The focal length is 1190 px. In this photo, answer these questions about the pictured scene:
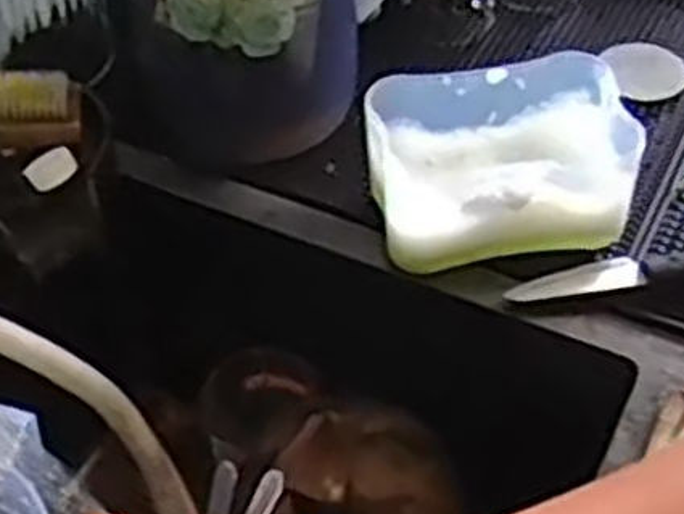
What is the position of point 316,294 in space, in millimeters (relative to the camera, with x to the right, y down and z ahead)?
(-16, 22, 705)

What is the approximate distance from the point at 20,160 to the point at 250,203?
14.2 cm

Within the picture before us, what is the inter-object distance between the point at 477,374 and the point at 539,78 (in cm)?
17.3

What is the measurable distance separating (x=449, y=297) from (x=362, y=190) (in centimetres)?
8.9

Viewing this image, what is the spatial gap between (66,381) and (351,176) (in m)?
0.207

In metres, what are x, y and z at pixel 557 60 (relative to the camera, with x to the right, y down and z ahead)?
(0.122, -0.112, 0.679)

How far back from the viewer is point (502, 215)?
0.646 metres

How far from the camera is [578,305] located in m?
0.650

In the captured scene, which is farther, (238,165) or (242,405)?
(242,405)

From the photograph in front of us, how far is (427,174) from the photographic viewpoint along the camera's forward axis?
691 millimetres

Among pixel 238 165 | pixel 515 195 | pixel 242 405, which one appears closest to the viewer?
pixel 515 195

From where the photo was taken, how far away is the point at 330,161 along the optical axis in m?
0.730

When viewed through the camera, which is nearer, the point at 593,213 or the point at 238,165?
the point at 593,213

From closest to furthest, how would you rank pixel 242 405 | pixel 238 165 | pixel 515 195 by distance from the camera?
1. pixel 515 195
2. pixel 238 165
3. pixel 242 405

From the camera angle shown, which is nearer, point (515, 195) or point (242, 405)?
point (515, 195)

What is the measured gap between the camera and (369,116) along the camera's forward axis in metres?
0.660

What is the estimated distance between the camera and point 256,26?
2.106 ft

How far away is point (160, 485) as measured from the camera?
72.1 centimetres

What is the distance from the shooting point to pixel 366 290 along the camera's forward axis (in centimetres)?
68.7

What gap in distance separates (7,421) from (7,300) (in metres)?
0.232

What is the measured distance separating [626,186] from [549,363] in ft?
0.343

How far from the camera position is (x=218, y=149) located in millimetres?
732

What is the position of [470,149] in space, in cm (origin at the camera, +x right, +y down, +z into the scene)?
(7.5, -6.4, 69.9)
